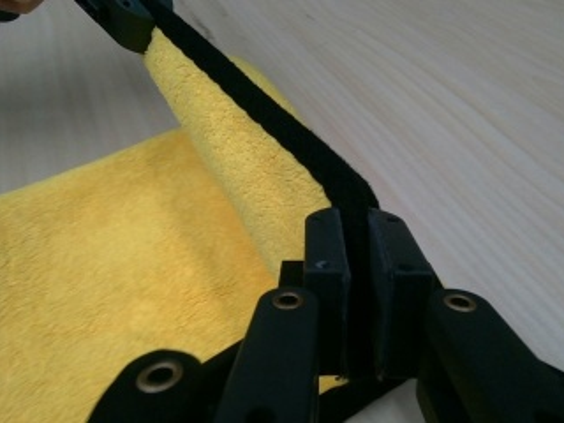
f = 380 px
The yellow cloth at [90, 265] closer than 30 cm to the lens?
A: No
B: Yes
B
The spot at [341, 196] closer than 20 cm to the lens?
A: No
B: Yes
B
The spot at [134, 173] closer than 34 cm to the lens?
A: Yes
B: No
A
